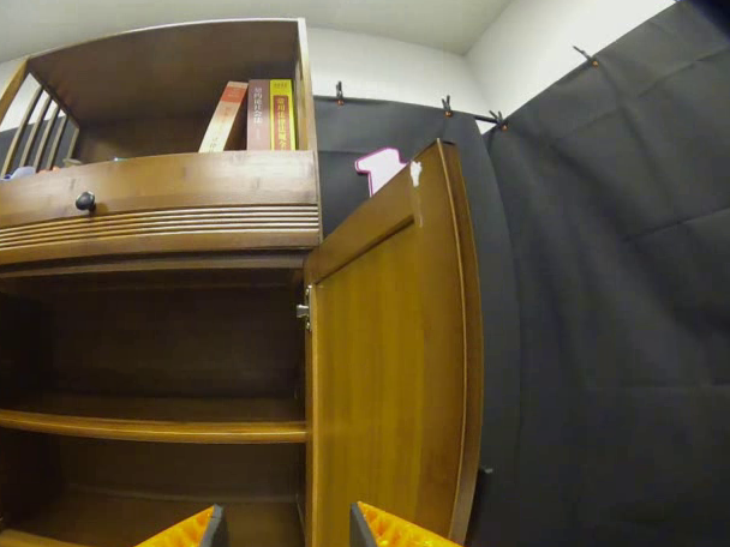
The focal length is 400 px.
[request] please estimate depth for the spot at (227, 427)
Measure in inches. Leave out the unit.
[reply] 15.5
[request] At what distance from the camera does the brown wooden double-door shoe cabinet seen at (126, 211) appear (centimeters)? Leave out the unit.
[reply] 39.0
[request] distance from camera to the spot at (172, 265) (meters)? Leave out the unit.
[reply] 0.398
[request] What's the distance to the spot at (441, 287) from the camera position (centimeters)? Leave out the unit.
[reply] 17.8
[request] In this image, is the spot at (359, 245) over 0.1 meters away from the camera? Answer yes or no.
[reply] Yes
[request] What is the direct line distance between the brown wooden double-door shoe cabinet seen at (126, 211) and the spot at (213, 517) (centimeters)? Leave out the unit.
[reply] 41.3
